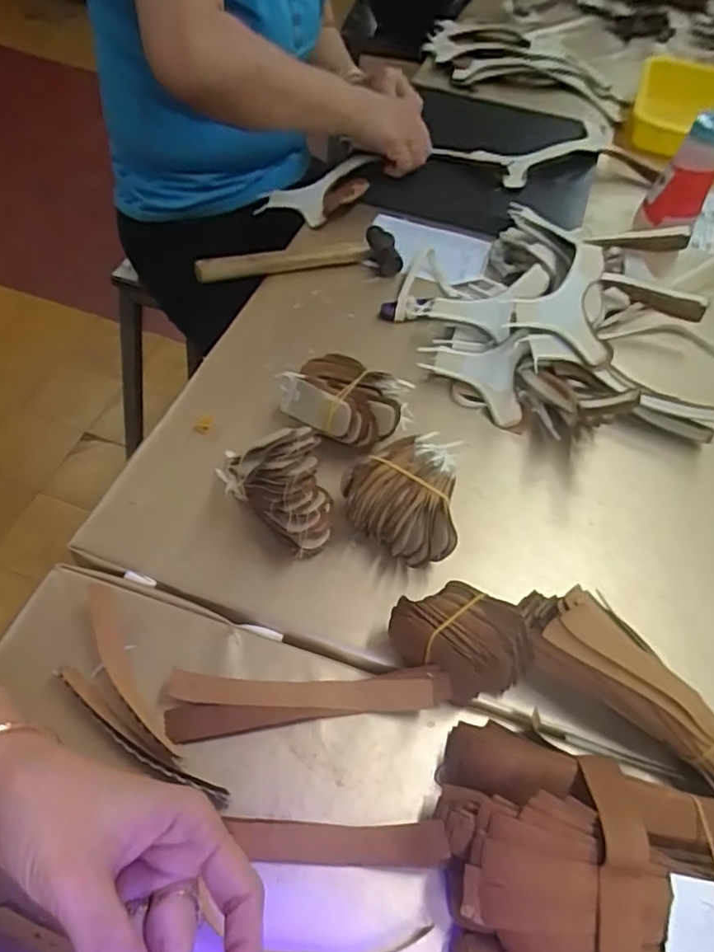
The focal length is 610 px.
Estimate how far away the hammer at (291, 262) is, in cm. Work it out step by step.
Edges: (195, 265), (402, 259)
True size across the line of sight ~ 22.2 cm
Apparent size = sqrt((402 - 195)**2 + (265 - 259)**2) = 207 px
Depth = focal length * true size / apparent size = 610 * 22.2 / 207 = 65.4 cm
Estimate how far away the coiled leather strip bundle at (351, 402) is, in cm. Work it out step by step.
Edges: (282, 375), (398, 426)
True size across the line of sight ~ 10.8 cm
Apparent size = sqrt((398 - 282)**2 + (426 - 375)**2) = 127 px
Depth = focal length * true size / apparent size = 610 * 10.8 / 127 = 51.9 cm
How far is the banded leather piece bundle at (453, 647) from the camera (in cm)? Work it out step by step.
Edges: (388, 640), (531, 640)
True size across the line of sight ~ 9.5 cm
Apparent size = 531 - 388 = 143 px
Depth = focal length * true size / apparent size = 610 * 9.5 / 143 = 40.5 cm
